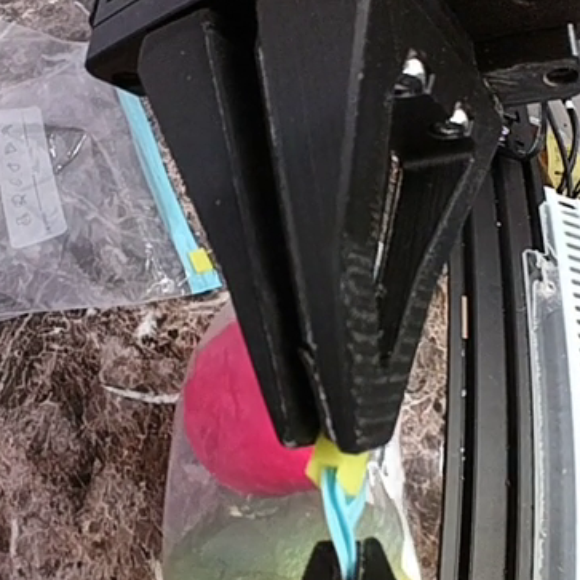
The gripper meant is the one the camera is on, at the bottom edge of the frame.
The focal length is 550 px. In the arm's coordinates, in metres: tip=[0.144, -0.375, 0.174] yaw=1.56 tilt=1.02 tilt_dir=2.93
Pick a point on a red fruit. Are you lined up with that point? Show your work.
Red fruit: pixel (227, 421)
Going straight down, the gripper lands at: (244, 572)
Error right in the picture ~ -0.020 m
Error up in the picture ~ 0.040 m
Picture right, in the arm's axes = (cos(yaw), sin(yaw)) = (cos(1.56), sin(1.56)) = (0.011, 1.000)
Picture up, in the arm's axes = (-sin(yaw), cos(yaw)) = (-1.000, 0.011)
Move = error right * picture right + error up * picture up = -0.020 * (0.011, 1.000) + 0.040 * (-1.000, 0.011) = (-0.040, -0.020) m
Target = tip + move = (0.144, -0.375) + (-0.040, -0.020) = (0.104, -0.395) m
Length of the move = sqrt((-0.040)**2 + (-0.020)**2) = 0.045 m
Lined up (within 0.02 m)? 0.045 >= 0.02, so no
